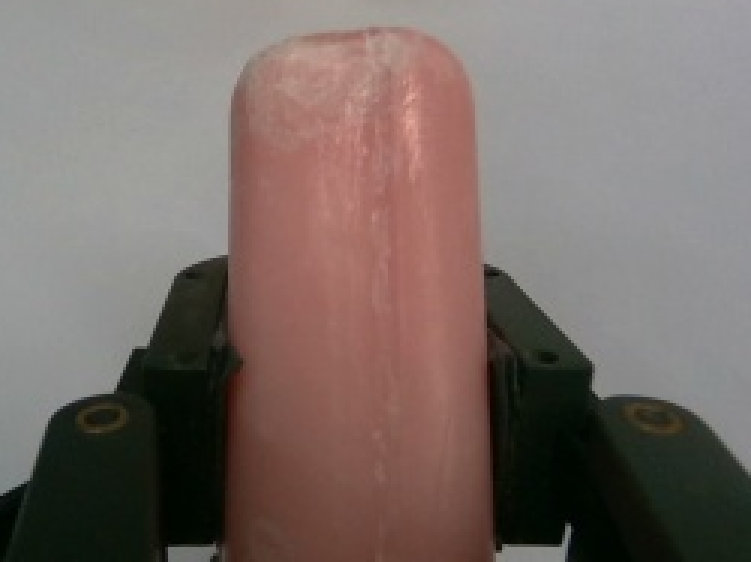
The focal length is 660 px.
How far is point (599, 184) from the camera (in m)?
0.197
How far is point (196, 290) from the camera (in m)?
0.093
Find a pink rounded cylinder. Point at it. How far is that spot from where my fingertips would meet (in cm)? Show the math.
Where the fingertips would meet: at (333, 311), depth ≈ 11.2 cm
Pink rounded cylinder: at (358, 527), depth ≈ 7.0 cm
Forward = object depth - fingertip depth = 7.0 - 11.2 = -4.2 cm
Right of the fingertips ≈ 0.0 cm
Down from the fingertips ≈ 2.1 cm
Total distance = √(forward² + right² + down²) = √((-4.2)² + 0.0² + 2.1²) = 4.7 cm
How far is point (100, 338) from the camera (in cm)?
19.5
